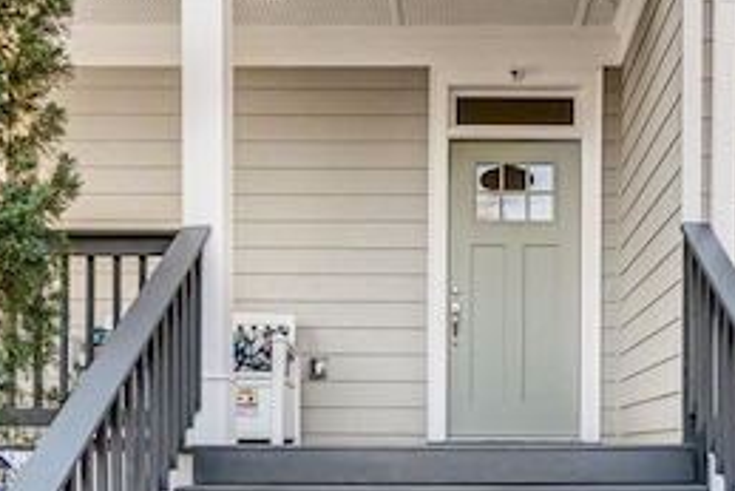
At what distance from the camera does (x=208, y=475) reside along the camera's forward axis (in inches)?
165

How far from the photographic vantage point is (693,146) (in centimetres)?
430

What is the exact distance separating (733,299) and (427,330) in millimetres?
3038

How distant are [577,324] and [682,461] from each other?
2.38 m

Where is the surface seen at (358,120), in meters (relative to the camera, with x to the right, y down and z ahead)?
(-0.04, -0.72, 6.72)

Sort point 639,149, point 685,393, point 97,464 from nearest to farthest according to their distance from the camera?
point 97,464, point 685,393, point 639,149

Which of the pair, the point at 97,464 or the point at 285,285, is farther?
the point at 285,285

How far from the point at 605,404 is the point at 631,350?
61cm

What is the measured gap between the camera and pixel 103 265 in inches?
262

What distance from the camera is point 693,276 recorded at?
4190mm

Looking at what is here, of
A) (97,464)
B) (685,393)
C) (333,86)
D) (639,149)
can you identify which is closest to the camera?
(97,464)

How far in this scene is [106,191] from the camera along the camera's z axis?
6.78m

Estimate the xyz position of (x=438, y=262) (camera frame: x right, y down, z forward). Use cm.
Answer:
(41, 10, 656)

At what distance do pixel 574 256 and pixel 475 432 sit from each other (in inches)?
45.0

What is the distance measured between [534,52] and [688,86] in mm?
2274

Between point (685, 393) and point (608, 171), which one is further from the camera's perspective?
point (608, 171)

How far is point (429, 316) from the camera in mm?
6571

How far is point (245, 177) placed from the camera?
6783mm

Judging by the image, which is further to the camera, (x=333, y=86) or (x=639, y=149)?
(x=333, y=86)

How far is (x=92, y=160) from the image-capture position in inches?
268

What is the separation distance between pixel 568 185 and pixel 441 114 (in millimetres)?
832

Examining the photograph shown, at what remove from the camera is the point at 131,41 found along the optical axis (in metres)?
6.70

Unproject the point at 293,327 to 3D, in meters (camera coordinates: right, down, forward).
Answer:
(-0.40, 0.46, 6.50)
